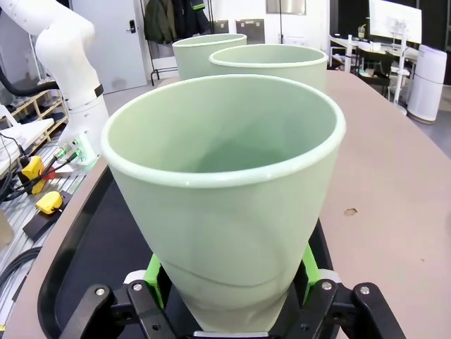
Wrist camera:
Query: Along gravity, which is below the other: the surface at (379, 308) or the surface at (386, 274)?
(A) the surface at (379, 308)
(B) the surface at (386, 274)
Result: B
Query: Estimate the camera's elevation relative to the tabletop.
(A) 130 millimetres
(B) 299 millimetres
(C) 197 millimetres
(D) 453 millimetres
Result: C
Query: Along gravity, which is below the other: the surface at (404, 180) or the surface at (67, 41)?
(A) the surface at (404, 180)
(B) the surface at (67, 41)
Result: A
